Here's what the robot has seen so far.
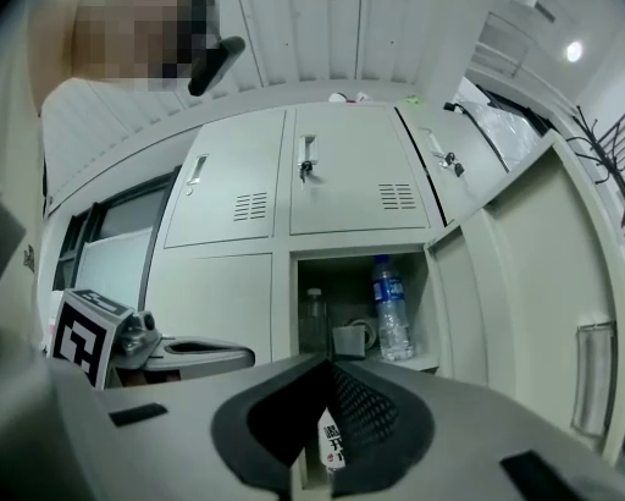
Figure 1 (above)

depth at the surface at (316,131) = 42.3 centimetres
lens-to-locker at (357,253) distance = 31.7 centimetres
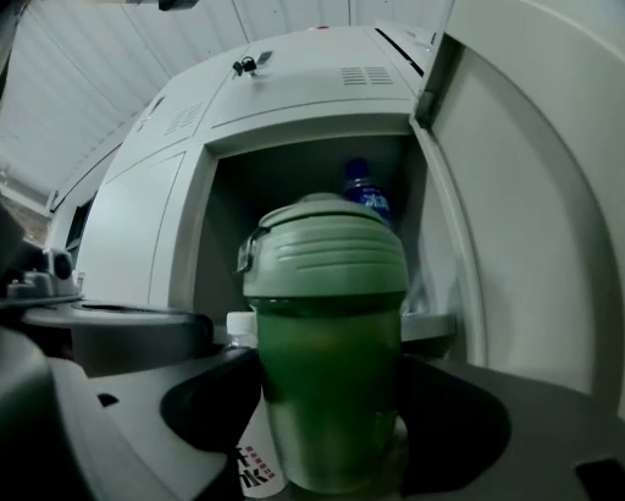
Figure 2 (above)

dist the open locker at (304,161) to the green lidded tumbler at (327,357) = 26.6 centimetres
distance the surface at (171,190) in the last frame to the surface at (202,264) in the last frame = 9.3 centimetres
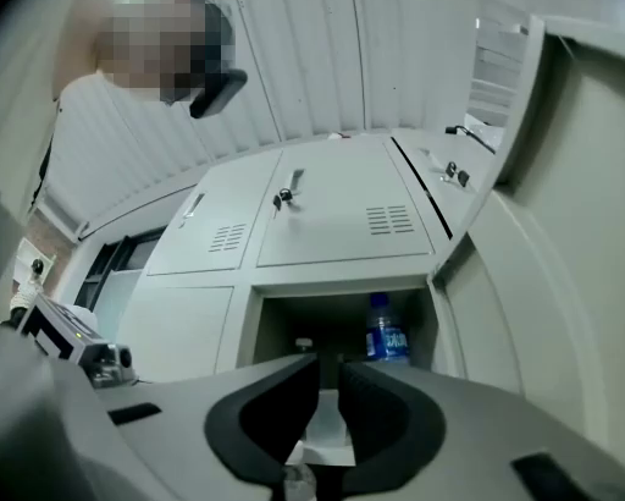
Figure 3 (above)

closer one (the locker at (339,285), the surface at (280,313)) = the locker at (339,285)
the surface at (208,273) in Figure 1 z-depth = 31.7 centimetres
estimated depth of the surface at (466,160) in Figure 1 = 34.1 centimetres
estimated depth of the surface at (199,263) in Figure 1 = 32.6 centimetres
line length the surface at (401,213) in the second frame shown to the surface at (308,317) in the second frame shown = 26.4 centimetres
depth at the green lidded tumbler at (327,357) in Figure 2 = 7.5 centimetres
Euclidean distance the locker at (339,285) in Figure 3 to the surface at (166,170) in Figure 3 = 235.2 centimetres
